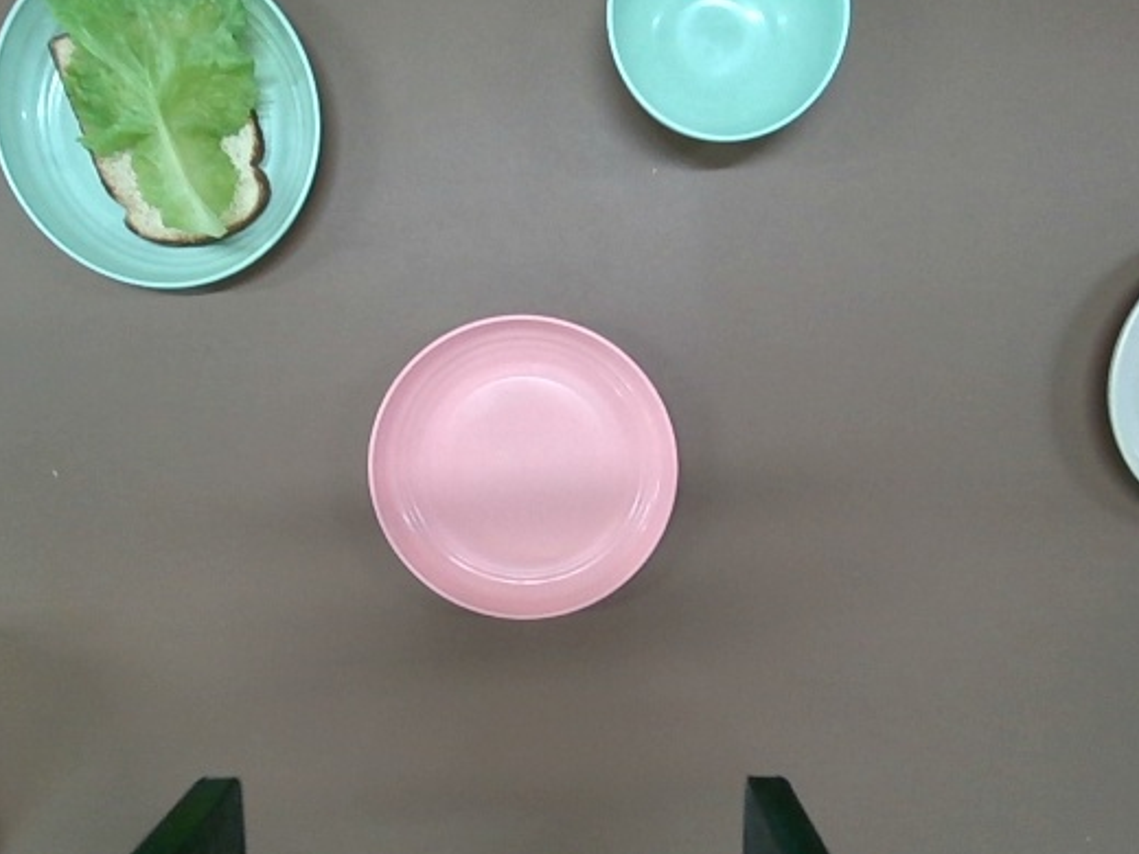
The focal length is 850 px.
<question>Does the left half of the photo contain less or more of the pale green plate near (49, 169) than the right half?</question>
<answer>More.</answer>
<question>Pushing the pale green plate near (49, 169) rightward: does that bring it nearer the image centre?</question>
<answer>Yes.</answer>
